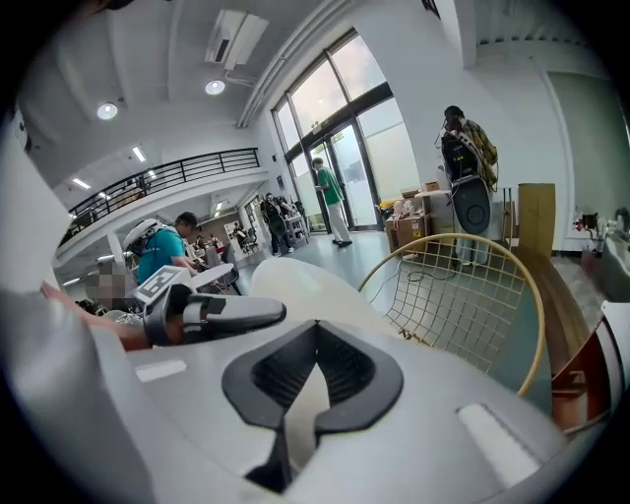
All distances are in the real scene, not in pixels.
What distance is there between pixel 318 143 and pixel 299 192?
5.286ft

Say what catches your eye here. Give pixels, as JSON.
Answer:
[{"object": "cushion", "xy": [306, 285]}, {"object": "chair", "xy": [462, 285]}]

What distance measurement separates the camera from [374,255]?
2045 millimetres

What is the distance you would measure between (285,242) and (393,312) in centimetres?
285.8

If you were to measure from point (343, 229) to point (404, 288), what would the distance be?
1.66 meters

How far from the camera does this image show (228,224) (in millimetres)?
6124

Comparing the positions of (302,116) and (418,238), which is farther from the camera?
(302,116)

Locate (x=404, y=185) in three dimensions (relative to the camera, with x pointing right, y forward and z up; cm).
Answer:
(154.8, 230.2, 114.4)

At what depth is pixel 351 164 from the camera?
9.517 feet

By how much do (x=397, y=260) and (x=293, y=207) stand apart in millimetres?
3118

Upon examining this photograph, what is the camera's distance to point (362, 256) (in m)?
2.12

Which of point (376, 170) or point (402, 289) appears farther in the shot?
point (376, 170)

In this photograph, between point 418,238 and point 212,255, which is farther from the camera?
point 212,255

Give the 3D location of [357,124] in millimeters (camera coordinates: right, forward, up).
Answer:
(816, 2386, 2491)

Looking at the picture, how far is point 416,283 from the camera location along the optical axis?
1.21 metres

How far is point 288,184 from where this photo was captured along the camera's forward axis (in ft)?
14.05

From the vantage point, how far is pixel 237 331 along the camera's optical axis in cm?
10.5

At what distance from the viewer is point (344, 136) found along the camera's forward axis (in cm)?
274.9
